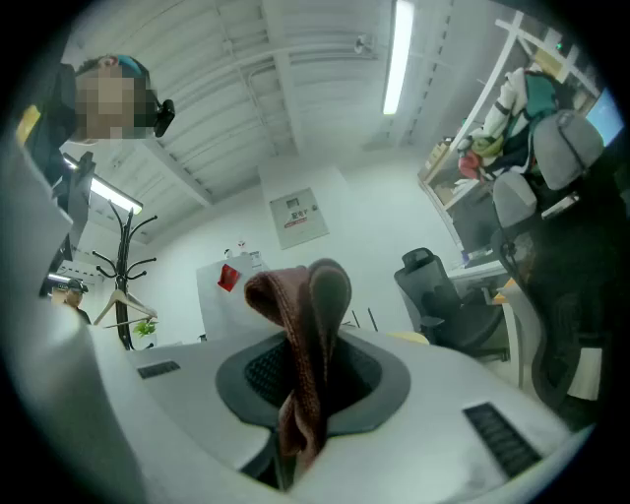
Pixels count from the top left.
[request] More than 0.2m between the camera and the brown cloth at (301, 345)?
[reply] no
[request] Find out if the spot at pixel (386, 318) is farther than 0.5m from the camera
[reply] yes
[request] How far is the spot at pixel (427, 237) away from the brown cloth at (301, 345), in m? Just the number.
[reply] 1.90
[request] From where this photo was taken, how far away is the spot at pixel (249, 234), in m? Just the number.
[reply] 1.62
[request] Estimate the camera's range to the spot at pixel (240, 308). Measure in m. Just the number.
[reply] 0.87
